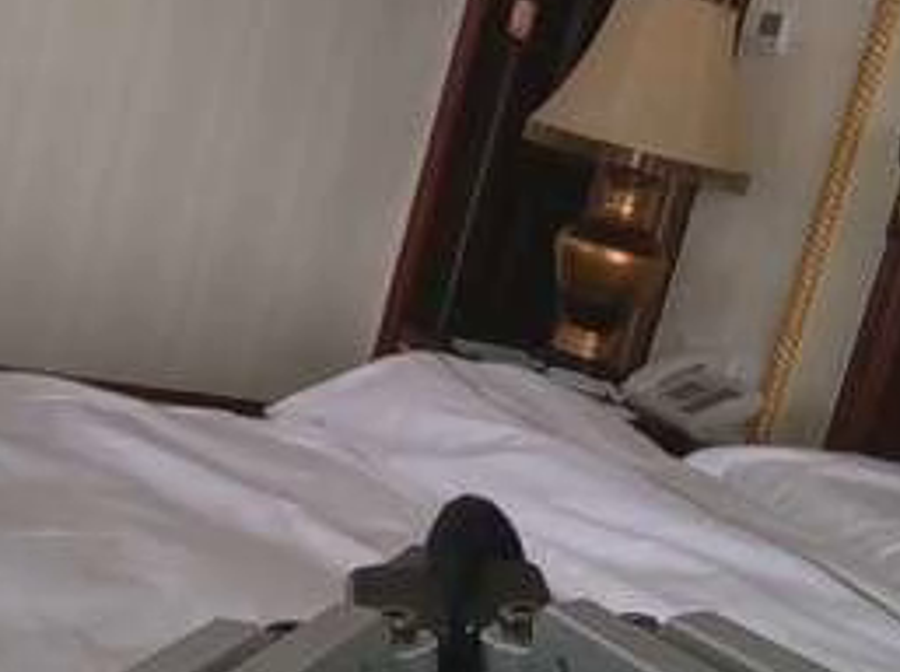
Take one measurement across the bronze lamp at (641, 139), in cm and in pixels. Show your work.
True size ≈ 58.1 cm
Edges: (558, 277), (724, 5)
Apparent size = √((724 - 558)² + (277 - 5)²) = 319 px
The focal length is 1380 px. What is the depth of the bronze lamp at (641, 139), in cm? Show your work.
Depth = focal length × true size / apparent size = 1380 × 58.1 / 319 = 251.3 cm
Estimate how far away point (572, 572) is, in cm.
125.6
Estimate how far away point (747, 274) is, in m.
2.592
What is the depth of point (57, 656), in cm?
90.3
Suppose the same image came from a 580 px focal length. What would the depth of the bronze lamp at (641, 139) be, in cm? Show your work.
Depth = focal length × true size / apparent size = 580 × 58.1 / 319 = 105.6 cm
